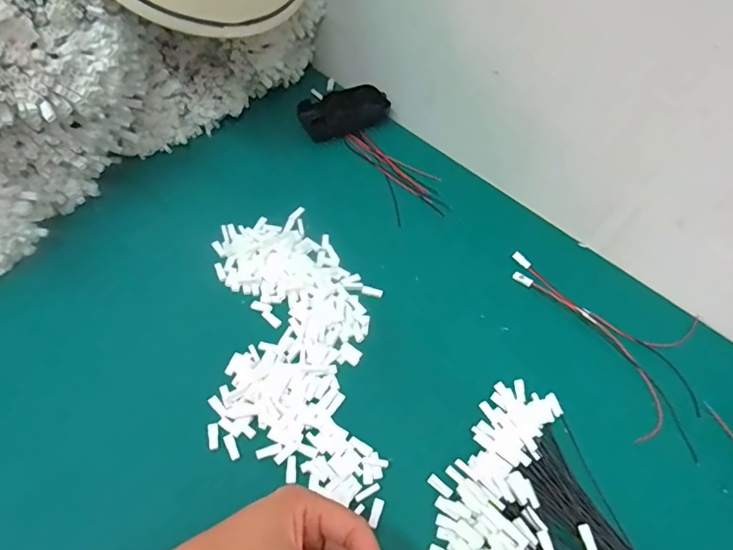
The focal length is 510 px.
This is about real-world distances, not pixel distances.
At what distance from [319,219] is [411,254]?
0.104 meters

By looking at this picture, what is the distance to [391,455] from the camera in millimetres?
398

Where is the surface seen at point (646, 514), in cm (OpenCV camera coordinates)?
(21.1, 18.1, 38.7)

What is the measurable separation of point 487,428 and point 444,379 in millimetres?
55

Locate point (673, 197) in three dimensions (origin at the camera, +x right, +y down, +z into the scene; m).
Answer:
(0.276, -0.070, 0.461)

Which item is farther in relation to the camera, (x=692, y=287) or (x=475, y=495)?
(x=692, y=287)

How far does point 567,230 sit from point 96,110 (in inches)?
18.70

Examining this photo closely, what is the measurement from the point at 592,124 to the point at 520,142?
8.0 centimetres

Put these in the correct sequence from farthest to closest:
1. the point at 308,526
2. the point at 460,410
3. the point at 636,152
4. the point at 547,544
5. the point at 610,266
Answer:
the point at 610,266
the point at 636,152
the point at 460,410
the point at 547,544
the point at 308,526

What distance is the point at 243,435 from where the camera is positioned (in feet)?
1.303

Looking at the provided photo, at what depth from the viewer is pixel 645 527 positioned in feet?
1.249

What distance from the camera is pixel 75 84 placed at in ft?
1.392

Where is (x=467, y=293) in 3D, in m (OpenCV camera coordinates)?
(0.099, 0.019, 0.499)

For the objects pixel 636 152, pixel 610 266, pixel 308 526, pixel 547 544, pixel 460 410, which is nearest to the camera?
pixel 308 526

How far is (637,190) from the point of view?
0.481 meters

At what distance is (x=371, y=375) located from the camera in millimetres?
438

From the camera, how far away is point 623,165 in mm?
479

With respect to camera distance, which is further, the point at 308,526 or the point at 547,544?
the point at 547,544

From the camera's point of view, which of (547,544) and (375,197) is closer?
(547,544)

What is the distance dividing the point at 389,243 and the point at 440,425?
0.193 metres

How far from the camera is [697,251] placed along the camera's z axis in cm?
46.7

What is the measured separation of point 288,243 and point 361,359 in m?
0.139

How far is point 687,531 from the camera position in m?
0.383
